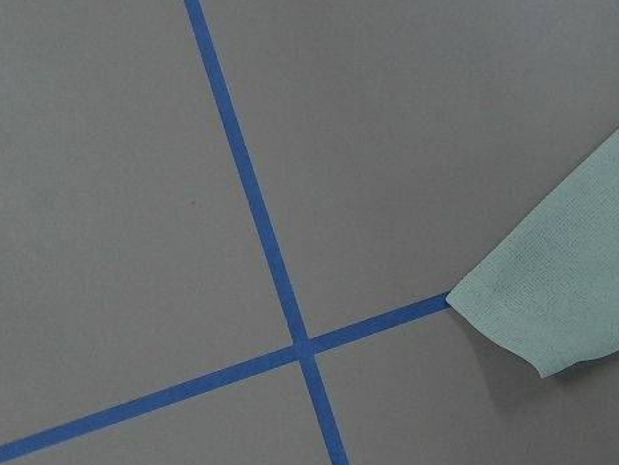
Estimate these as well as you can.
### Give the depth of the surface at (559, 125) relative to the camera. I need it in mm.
401 millimeters

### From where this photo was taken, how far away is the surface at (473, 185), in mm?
400 millimeters

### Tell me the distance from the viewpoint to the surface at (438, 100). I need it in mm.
410 millimeters

